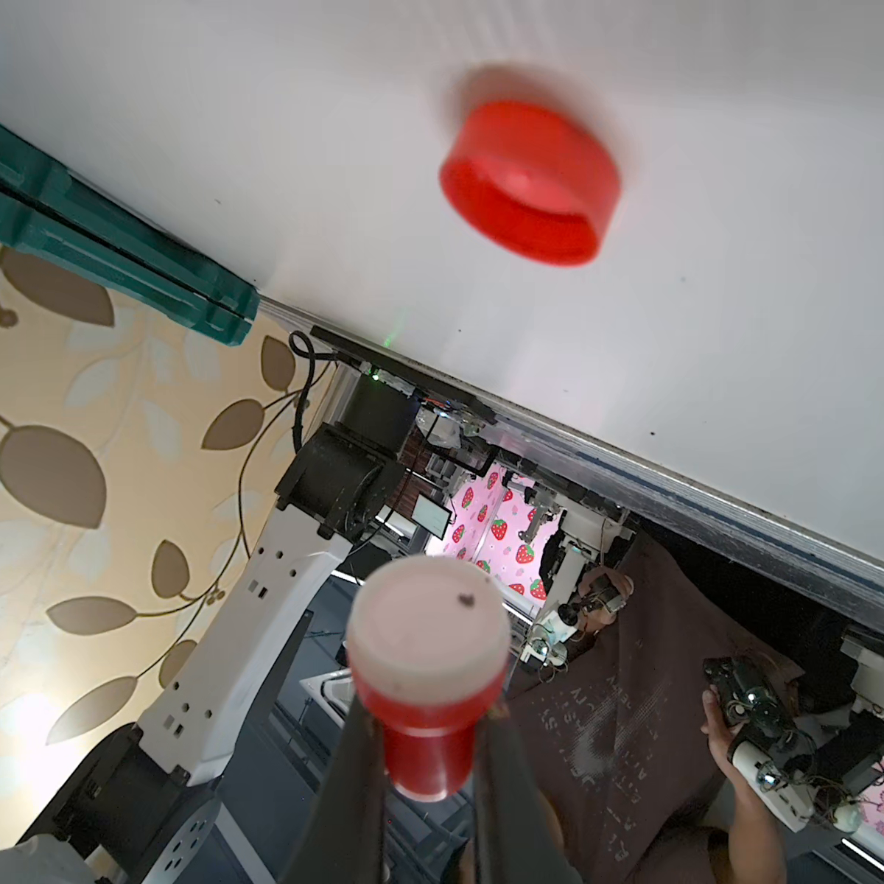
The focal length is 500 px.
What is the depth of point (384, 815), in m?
0.076
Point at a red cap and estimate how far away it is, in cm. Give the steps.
Pixel: (531, 182)
Endpoints: (456, 142), (609, 221)
Span in pixels = √((609 - 456)² + (221 - 142)²) = 172 px
True span ≈ 2.3 cm
Distance from the camera = focal length · true span / span in pixels = 500 · 2.3 / 172 = 6.7 cm
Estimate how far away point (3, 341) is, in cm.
47.5
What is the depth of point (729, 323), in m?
0.083
